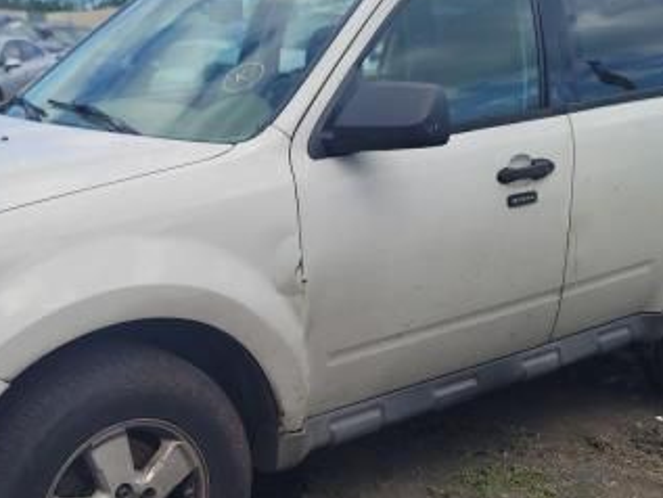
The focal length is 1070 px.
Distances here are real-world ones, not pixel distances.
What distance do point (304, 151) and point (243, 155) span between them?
0.59 feet

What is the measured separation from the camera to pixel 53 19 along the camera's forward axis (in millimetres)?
46516

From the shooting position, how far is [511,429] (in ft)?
14.0

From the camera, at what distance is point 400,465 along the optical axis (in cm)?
390

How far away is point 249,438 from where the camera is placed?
120 inches

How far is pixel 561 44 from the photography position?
3.72m

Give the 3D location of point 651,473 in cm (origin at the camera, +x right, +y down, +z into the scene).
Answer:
(112, 79, 392)

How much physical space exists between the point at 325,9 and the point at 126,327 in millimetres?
1210

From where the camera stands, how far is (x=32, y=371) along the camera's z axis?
8.01ft

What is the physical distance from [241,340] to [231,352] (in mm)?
97

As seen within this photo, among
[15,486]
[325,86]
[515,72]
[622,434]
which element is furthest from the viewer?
[622,434]

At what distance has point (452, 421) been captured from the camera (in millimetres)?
4305

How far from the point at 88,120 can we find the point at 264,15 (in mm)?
641

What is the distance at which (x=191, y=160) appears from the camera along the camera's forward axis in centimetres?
279

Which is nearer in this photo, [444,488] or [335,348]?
[335,348]

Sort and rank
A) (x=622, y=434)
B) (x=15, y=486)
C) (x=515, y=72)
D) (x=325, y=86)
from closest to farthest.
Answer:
(x=15, y=486), (x=325, y=86), (x=515, y=72), (x=622, y=434)

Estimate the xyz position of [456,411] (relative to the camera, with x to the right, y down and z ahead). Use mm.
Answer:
(502, 657, 4415)

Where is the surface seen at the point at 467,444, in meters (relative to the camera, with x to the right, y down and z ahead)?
(0.50, 0.73, 4.10)

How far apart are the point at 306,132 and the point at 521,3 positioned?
110cm

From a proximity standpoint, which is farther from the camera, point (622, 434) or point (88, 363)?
point (622, 434)

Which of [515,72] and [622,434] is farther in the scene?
[622,434]

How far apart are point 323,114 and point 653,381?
2227 mm

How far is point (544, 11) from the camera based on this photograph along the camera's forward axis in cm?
370
